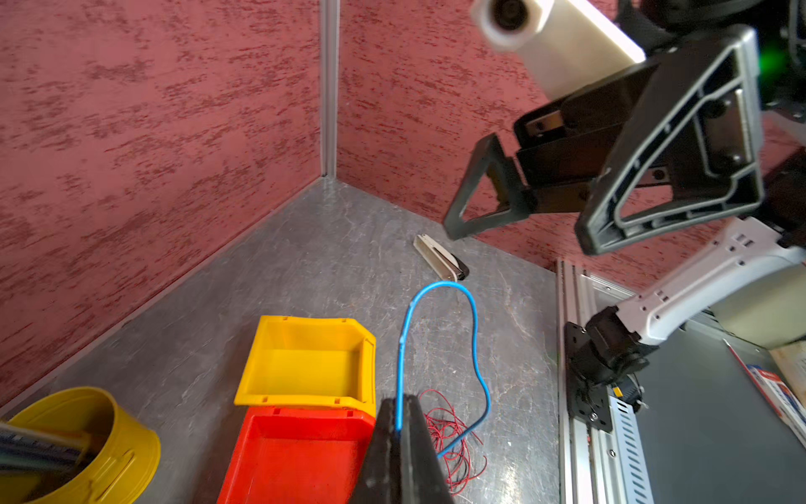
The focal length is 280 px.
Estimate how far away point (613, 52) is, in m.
0.141
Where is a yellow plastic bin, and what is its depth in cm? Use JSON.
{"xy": [312, 358], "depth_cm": 47.5}
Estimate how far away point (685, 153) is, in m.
0.119
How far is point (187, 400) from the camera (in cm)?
40.2
